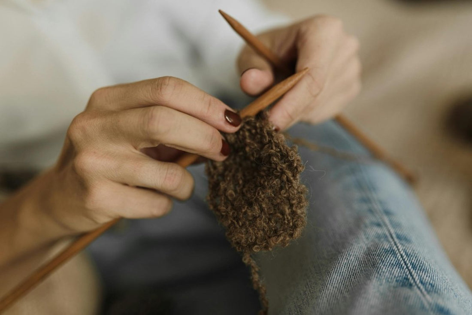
Along the camera's viewing axis, the wooden knitting needle seen at x=339, y=117 is 28cm out.
